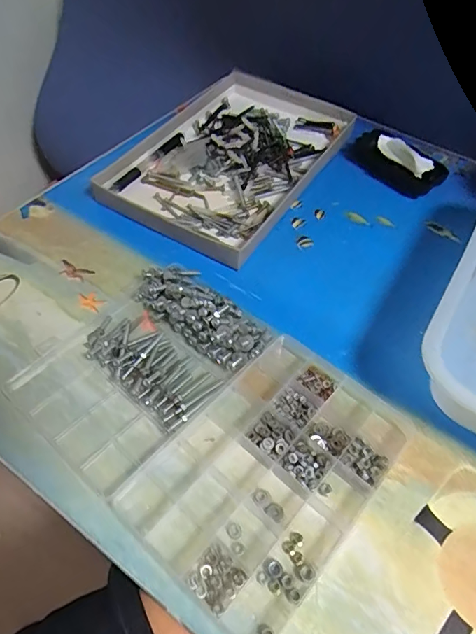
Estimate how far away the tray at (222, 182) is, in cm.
53.2
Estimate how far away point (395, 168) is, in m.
0.497
